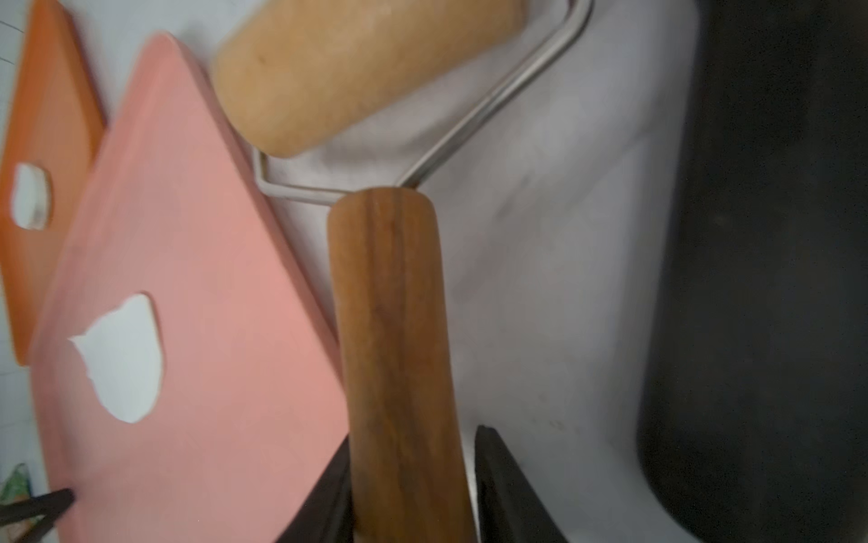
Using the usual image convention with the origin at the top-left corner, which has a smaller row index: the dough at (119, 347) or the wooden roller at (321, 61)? the wooden roller
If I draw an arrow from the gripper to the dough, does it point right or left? left
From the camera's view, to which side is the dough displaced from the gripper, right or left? left
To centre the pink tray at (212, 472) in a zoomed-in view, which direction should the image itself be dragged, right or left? right
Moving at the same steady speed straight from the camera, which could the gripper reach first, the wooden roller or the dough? the wooden roller
